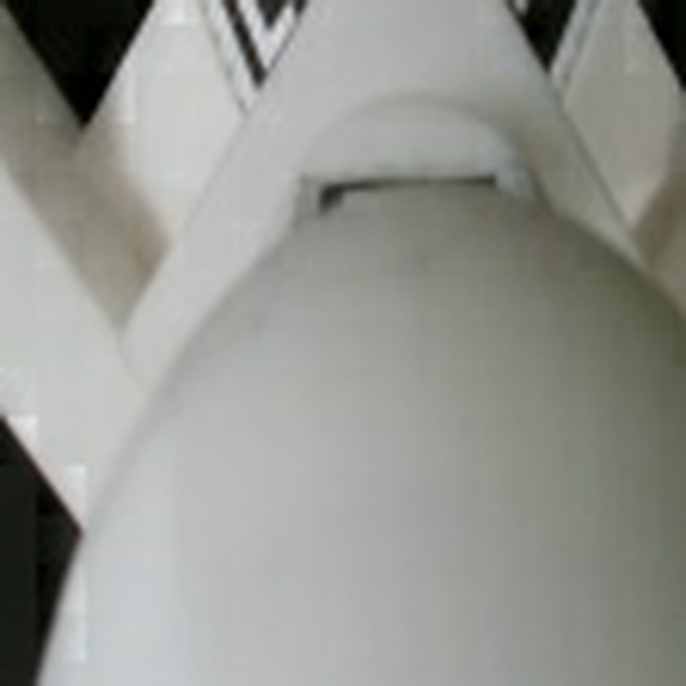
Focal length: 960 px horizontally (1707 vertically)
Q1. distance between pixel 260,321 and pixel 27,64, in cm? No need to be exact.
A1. 13 centimeters

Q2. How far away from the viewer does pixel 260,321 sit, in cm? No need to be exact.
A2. 7 centimeters

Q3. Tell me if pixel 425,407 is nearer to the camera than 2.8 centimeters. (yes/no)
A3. no

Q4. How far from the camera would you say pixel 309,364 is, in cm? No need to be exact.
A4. 6 centimeters

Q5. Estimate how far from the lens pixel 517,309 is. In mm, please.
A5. 65 millimeters

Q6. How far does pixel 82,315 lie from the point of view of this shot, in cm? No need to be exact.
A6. 17 centimeters

